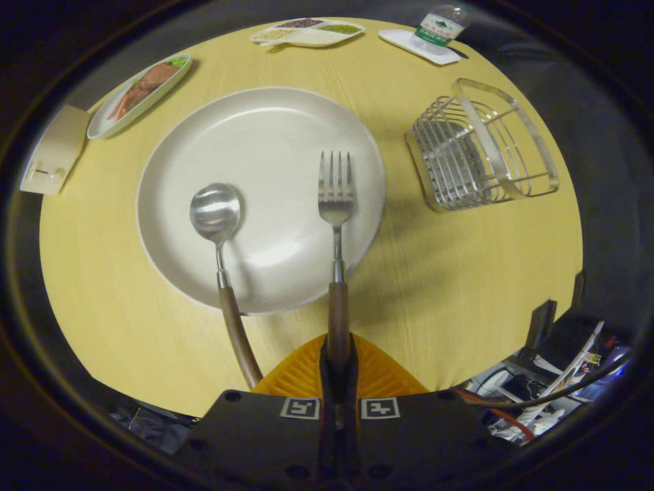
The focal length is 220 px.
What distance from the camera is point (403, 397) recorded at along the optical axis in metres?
0.057

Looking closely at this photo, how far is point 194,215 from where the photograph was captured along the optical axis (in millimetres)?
153

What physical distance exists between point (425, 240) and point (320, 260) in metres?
0.097

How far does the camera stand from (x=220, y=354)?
168mm

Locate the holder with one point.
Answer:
(481, 146)

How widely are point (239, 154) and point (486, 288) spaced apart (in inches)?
11.19

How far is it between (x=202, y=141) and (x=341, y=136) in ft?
0.412

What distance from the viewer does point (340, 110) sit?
0.150 meters

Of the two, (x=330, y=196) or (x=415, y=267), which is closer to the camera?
(x=330, y=196)

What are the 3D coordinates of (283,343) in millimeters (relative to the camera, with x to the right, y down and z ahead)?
(-39, 96, 174)

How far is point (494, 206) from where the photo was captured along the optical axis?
0.196 metres

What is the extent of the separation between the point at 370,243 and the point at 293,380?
0.106m

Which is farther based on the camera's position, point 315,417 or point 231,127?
point 231,127

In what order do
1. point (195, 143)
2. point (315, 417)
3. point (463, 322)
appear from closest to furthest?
point (315, 417) < point (195, 143) < point (463, 322)

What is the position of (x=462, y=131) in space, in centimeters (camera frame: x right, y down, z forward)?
(14.0, -14.3, 17.6)

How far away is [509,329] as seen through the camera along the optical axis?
0.197 meters

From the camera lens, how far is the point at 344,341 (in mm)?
108

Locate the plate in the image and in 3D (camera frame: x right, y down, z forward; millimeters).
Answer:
[284, 129], at (-39, -116, 168)

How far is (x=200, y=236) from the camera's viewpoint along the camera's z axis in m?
0.162
